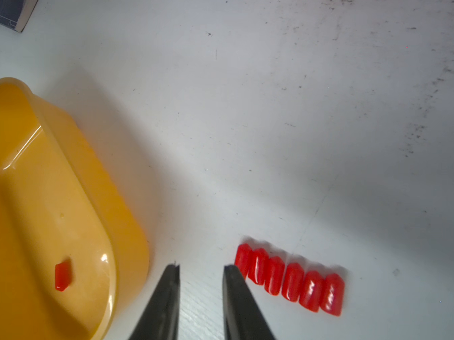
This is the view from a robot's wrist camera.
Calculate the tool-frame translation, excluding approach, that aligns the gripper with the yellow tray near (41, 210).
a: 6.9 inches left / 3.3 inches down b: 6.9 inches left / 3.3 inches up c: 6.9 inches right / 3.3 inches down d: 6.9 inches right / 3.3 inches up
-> a
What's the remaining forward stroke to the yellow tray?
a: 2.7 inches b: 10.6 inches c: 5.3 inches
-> c
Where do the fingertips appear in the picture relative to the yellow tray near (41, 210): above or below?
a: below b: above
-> a
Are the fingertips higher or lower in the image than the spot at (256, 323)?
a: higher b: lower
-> a
